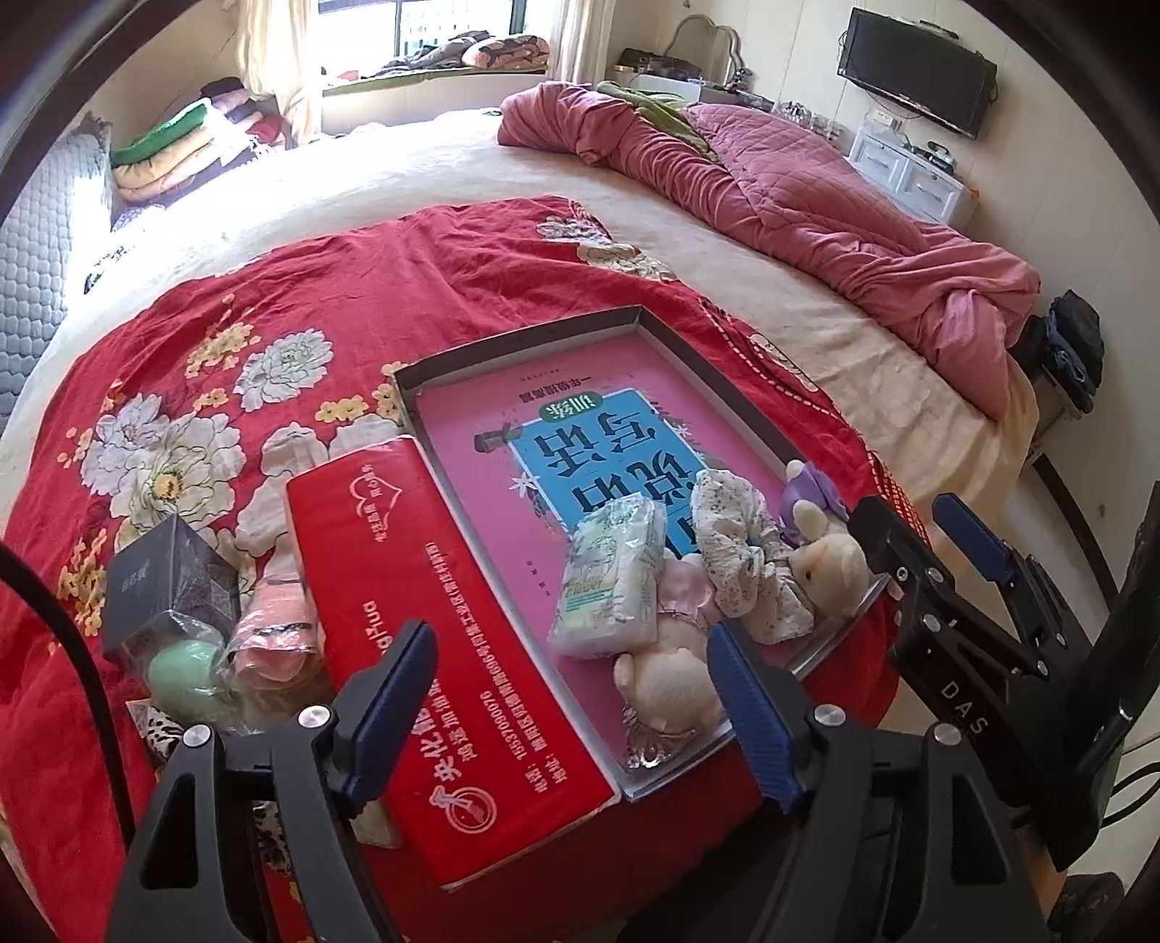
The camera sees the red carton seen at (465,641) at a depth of 5.8 inches.
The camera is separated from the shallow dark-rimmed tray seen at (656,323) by 14.1 inches.
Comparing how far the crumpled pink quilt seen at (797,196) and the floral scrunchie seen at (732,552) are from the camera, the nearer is the floral scrunchie.
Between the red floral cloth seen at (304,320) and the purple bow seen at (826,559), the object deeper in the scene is the red floral cloth.
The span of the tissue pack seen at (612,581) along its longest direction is 3.2 inches.
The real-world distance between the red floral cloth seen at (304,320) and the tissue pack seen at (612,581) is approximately 16.3 inches.
